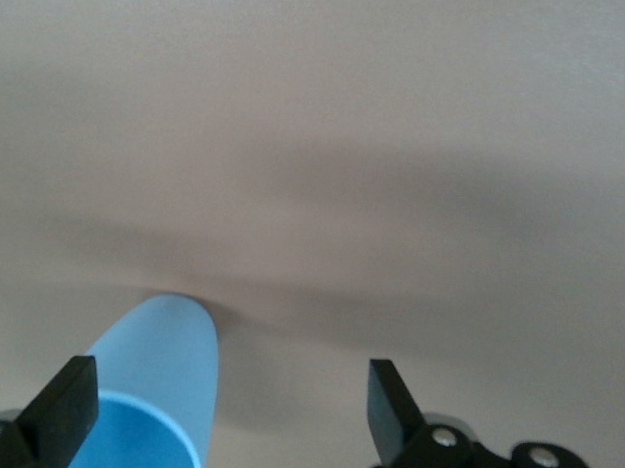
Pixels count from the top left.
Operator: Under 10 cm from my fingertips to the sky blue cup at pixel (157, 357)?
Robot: yes
